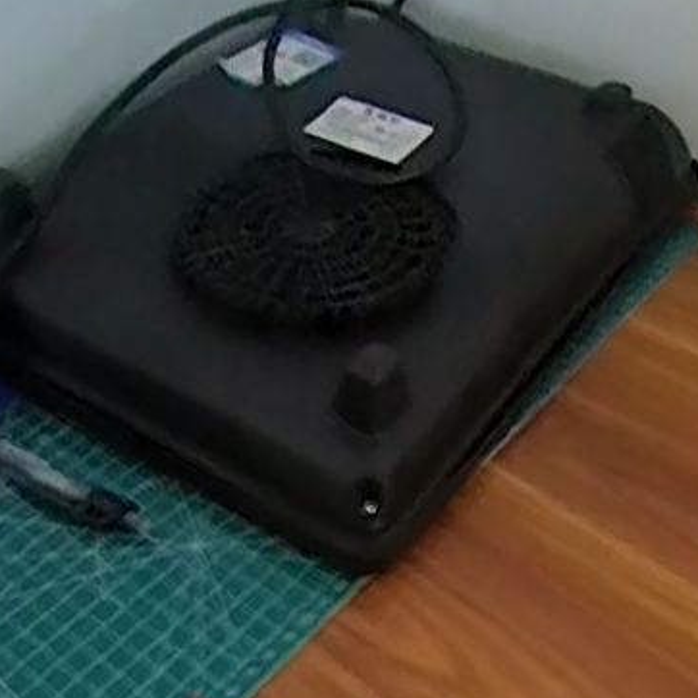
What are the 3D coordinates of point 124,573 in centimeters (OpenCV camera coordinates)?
(-8.5, 8.5, 42.7)

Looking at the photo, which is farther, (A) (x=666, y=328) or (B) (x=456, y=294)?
(A) (x=666, y=328)

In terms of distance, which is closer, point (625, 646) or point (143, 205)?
point (625, 646)

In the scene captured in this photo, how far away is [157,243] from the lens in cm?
49.7

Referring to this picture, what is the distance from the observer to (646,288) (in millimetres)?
565

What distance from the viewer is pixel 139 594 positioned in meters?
0.418

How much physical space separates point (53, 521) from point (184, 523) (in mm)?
52

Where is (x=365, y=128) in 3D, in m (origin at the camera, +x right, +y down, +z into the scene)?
(0.008, -0.112, 0.574)

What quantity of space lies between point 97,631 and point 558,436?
20.5 cm

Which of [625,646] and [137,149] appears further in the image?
[137,149]

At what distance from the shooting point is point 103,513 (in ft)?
1.467

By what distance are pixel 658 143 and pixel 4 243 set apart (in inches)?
13.14

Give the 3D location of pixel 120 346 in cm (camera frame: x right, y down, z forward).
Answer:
(-9.9, -0.1, 48.6)

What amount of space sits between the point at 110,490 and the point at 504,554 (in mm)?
159

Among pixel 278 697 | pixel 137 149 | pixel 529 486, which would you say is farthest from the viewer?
pixel 137 149

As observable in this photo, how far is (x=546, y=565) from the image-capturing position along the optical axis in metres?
0.428

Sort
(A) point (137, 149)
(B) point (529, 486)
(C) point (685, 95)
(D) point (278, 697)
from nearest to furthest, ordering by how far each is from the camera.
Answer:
1. (D) point (278, 697)
2. (B) point (529, 486)
3. (A) point (137, 149)
4. (C) point (685, 95)

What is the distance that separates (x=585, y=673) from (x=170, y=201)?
26.2cm

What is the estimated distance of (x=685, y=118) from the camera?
696 millimetres

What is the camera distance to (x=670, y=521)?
1.479 ft

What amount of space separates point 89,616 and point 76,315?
0.456ft

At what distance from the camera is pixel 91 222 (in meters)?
0.498

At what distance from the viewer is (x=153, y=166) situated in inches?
20.05
